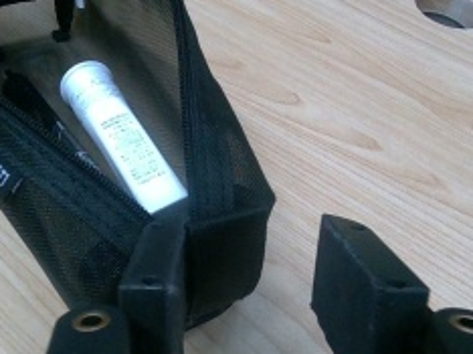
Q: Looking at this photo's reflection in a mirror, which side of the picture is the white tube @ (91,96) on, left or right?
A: Right
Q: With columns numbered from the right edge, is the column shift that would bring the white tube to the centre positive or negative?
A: Negative
